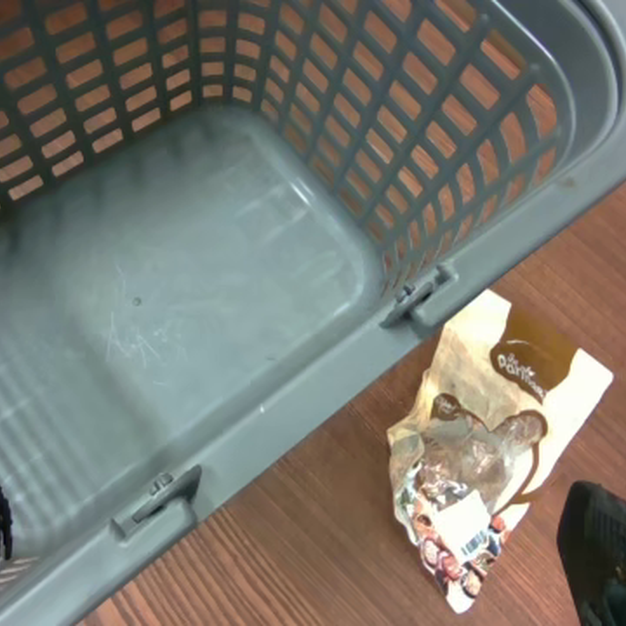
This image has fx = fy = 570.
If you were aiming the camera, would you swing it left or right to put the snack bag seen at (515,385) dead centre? right
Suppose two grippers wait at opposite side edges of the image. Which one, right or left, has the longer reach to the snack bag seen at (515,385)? left
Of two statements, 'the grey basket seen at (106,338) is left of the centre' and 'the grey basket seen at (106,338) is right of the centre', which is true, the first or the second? the first
